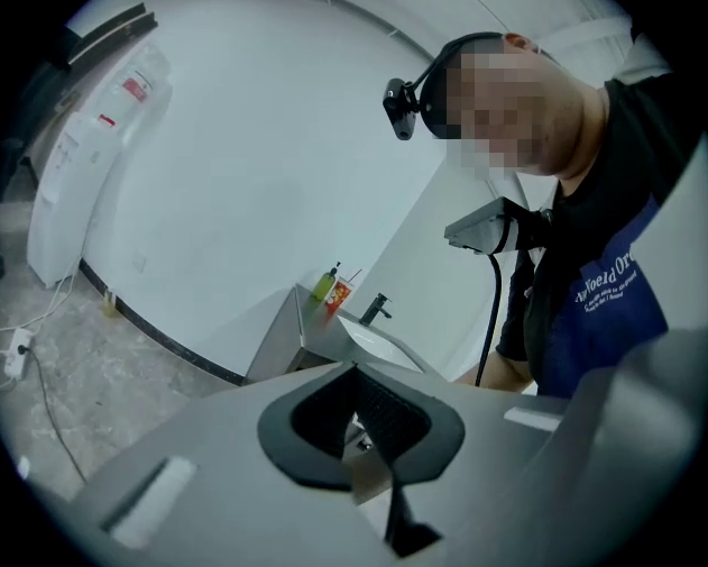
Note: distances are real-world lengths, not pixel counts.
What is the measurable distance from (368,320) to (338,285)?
26.2cm

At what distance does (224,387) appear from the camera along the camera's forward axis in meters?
0.717

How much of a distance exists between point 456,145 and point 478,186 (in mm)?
440

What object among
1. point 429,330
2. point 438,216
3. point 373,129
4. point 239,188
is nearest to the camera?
point 239,188

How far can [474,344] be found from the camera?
5.097 feet

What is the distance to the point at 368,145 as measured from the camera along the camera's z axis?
73.8cm

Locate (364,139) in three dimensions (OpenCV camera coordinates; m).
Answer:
(0.055, -0.750, 0.722)

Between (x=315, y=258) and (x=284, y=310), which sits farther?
(x=315, y=258)

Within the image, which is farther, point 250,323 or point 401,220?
point 401,220

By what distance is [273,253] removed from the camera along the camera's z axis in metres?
0.726

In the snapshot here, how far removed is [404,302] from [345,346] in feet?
2.919

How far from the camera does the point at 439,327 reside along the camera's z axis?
1.451 meters

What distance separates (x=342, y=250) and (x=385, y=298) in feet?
1.054

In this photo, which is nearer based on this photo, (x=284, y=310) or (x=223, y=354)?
(x=284, y=310)

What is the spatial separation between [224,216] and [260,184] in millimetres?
213

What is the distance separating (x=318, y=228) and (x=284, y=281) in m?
0.299

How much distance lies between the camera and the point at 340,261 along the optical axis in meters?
0.843

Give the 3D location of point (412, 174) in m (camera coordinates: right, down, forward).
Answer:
(0.342, -0.636, 0.858)

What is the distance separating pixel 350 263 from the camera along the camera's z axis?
2.836ft

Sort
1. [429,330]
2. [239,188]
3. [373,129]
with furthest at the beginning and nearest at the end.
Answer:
[429,330] > [373,129] > [239,188]

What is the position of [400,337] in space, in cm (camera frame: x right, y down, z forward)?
(37.0, 43.5, 130.1)

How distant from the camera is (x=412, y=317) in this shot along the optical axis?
4.249 ft

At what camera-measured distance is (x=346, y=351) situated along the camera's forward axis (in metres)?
0.405
